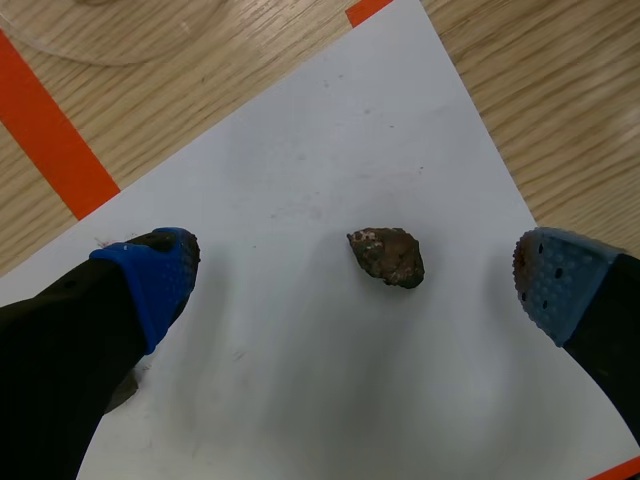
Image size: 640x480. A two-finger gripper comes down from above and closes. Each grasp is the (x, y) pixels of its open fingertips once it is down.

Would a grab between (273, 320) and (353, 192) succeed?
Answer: No

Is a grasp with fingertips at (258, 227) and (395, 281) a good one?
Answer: No

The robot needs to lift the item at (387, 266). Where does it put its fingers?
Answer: [[363, 296], [411, 195]]

